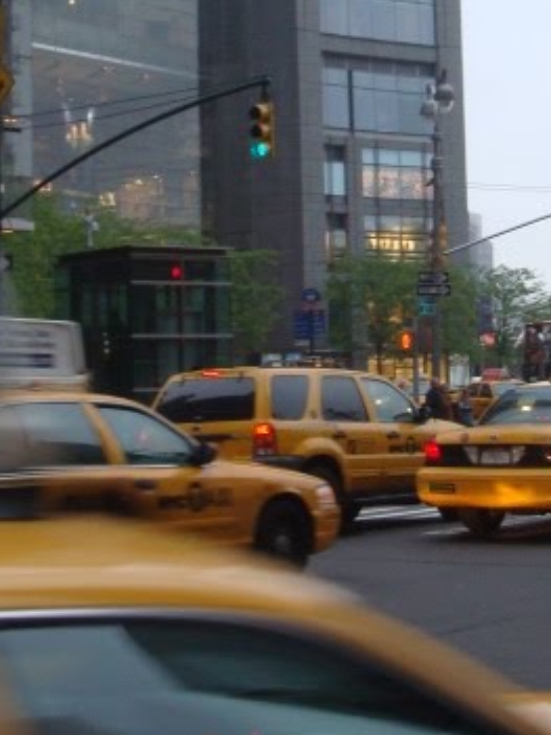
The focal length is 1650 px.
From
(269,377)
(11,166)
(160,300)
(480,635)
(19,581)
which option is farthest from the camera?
(11,166)

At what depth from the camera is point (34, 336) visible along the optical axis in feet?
30.4

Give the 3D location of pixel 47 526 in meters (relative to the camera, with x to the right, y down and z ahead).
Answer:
(-0.35, 0.24, 2.60)

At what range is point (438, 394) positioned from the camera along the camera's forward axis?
1408 inches

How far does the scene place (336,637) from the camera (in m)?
2.34

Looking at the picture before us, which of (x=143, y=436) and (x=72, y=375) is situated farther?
(x=143, y=436)

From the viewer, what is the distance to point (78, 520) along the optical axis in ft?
9.00

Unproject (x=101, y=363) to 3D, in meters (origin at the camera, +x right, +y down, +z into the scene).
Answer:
(-2.83, -0.08, 27.07)

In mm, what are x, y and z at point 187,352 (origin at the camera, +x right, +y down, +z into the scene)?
(-1431, -247, 26978)

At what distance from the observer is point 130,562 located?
2.34 metres

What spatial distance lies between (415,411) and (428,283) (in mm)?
19760

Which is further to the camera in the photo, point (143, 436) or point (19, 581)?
point (143, 436)

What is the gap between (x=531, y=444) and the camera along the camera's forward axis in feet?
52.6

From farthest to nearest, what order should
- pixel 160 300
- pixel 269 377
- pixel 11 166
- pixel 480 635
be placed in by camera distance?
pixel 11 166, pixel 160 300, pixel 269 377, pixel 480 635

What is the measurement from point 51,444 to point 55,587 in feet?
31.2

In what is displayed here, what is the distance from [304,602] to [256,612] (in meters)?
0.11

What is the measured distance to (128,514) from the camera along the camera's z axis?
11911 mm

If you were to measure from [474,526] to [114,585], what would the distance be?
49.2 ft

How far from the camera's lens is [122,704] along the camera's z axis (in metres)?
2.20

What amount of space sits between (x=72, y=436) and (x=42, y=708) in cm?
1009

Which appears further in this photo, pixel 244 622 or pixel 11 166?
pixel 11 166

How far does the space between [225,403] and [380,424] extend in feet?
6.45

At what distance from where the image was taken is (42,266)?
62938 mm
